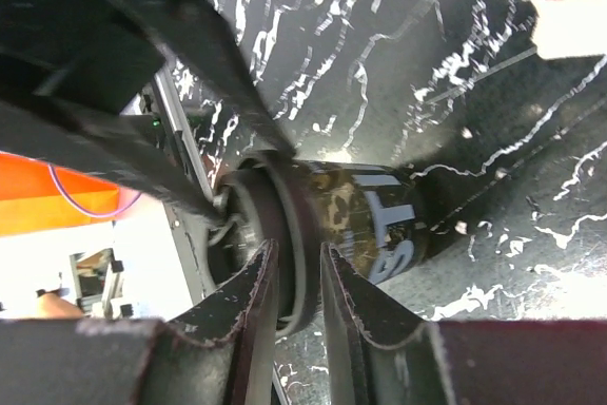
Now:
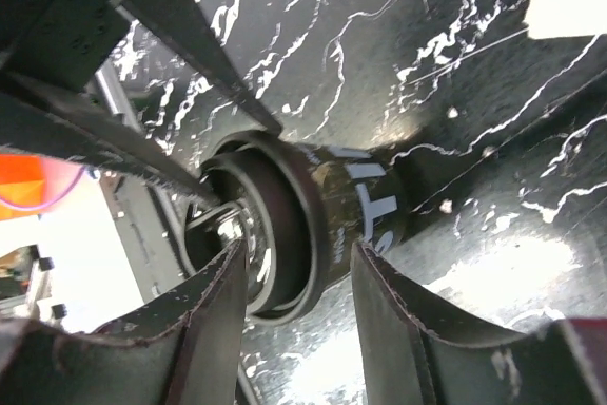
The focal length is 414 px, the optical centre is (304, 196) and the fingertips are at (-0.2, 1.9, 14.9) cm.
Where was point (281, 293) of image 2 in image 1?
[283, 304]
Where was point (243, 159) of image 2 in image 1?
[252, 178]
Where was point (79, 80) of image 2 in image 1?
[119, 105]
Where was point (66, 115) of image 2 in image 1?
[92, 136]
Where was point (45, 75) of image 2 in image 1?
[87, 100]
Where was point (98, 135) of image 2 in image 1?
[117, 155]
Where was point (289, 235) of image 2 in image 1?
[284, 250]
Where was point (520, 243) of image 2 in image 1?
[533, 268]
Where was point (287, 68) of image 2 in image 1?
[317, 88]
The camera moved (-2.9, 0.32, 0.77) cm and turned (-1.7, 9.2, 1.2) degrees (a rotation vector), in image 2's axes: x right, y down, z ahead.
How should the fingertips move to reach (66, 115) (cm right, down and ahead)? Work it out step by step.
Match in image 1: (92, 136)
Lens distortion: small
Corrected for the turn = (92, 136) rotated by (1.7, -9.2, -1.2) degrees = (-3, 122)
Shift in x = -3 − 66 = -69 px
Pixels from centre = -3 − 304 = -307 px
Depth = (focal length × move right − pixels from centre × move ahead) / shift = (414 × (-2.9) − (-307) × 0.77) / (-69) = (-1200.6 − (-236.39)) / (-69) = -964.21 / (-69) = 14.0 cm
Right of the camera = (x − centre x) × depth / focal length = (66 − 304) × 14.0 / 414 = -8.0 cm
Down from the camera = (y − centre y) × depth / focal length = (115 − 196) × 14.0 / 414 = -2.7 cm
From the fingertips = (right, down, depth) − fingertips = (-8.0, -2.7, 14.0) − (-0.2, 1.9, 14.9) = (-7.8, -4.6, -0.9) cm
Between the fingers? no
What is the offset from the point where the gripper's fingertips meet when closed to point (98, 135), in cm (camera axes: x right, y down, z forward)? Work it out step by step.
Match in image 1: (117, 155)
Lens distortion: small
Corrected for the turn = (117, 155) rotated by (1.7, -9.2, -1.2) degrees = (28, 143)
Shift in x = 28 − 98 = -70 px
Pixels from centre = 28 − 304 = -276 px
Depth = (focal length × move right − pixels from centre × move ahead) / shift = (414 × (-2.9) − (-276) × 0.77) / (-70) = (-1200.6 − (-212.52)) / (-70) = -988.08 / (-70) = 14.1 cm
Right of the camera = (x − centre x) × depth / focal length = (98 − 304) × 14.1 / 414 = -7.0 cm
Down from the camera = (y − centre y) × depth / focal length = (135 − 196) × 14.1 / 414 = -2.1 cm
From the fingertips = (right, down, depth) − fingertips = (-7.0, -2.1, 14.1) − (-0.2, 1.9, 14.9) = (-6.8, -4.0, -0.8) cm
Between the fingers? no
